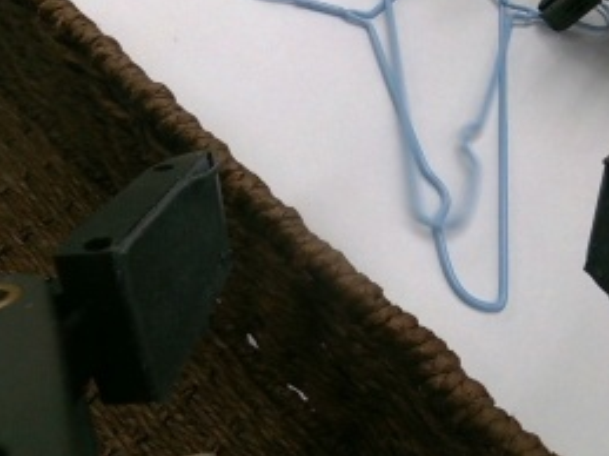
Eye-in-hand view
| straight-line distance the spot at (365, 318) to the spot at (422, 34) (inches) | 12 |
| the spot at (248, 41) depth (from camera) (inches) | 13 |
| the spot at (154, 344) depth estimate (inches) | 3 |
